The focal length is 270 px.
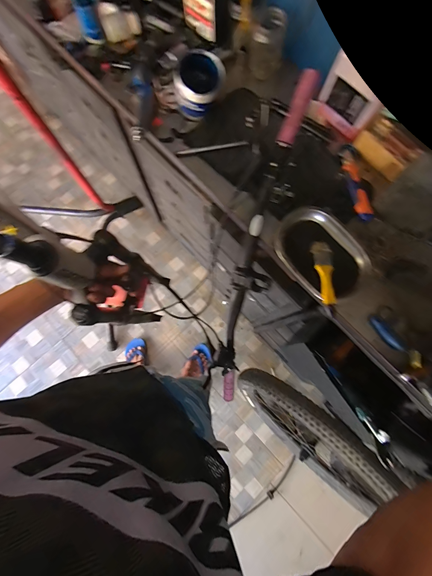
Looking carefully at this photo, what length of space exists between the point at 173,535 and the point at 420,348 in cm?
57.0

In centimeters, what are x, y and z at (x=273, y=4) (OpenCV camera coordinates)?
(12.8, -63.1, 59.5)

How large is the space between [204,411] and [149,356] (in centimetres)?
80.5

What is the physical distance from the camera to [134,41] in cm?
69.4

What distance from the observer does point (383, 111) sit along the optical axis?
526 millimetres

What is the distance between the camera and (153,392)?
0.41 metres

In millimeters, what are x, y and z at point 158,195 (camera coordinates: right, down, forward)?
(-240, -382, 1117)

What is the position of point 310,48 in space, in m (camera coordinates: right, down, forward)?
(0.203, -0.514, 0.577)

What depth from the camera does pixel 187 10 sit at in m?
0.66

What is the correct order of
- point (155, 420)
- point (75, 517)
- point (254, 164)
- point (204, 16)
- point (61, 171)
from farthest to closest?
point (61, 171), point (204, 16), point (254, 164), point (155, 420), point (75, 517)

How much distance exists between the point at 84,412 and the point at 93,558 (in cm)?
20.2

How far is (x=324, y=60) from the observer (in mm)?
568

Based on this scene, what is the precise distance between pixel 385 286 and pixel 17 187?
1.83 m

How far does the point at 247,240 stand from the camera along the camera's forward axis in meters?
0.57

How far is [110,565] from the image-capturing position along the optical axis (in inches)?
6.27

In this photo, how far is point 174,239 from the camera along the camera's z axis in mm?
1482

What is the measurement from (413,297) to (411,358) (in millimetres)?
134

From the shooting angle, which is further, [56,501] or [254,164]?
[254,164]

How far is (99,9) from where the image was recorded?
2.131 feet

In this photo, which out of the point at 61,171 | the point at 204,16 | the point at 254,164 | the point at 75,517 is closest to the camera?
the point at 75,517

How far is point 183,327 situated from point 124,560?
1233 mm

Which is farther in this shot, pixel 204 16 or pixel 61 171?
pixel 61 171
